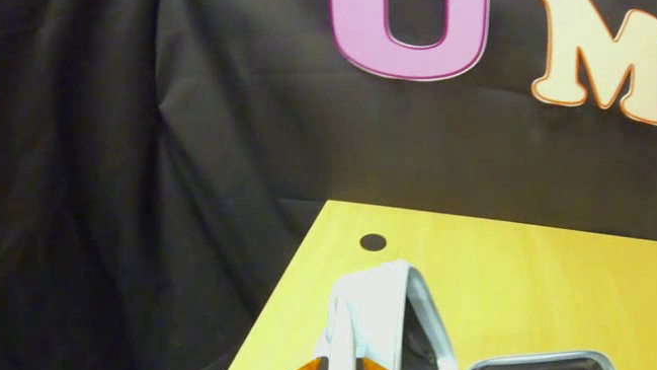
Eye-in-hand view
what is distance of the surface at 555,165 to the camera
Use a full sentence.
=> The range from the camera to the surface at 555,165 is 55.6 centimeters.
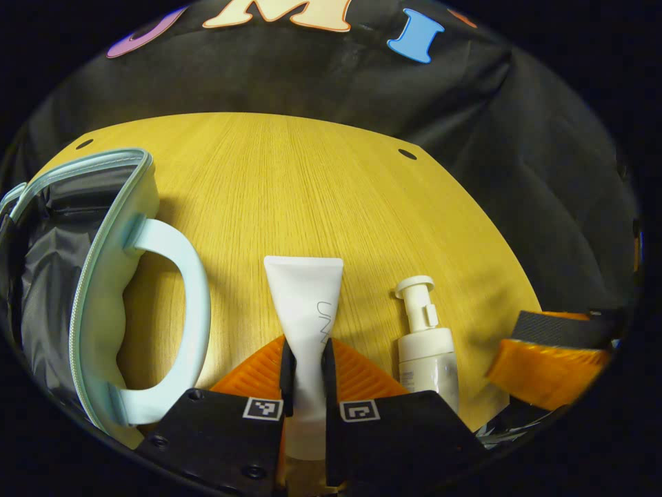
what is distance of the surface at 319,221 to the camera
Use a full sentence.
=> The range from the camera to the surface at 319,221 is 25.3 centimeters.
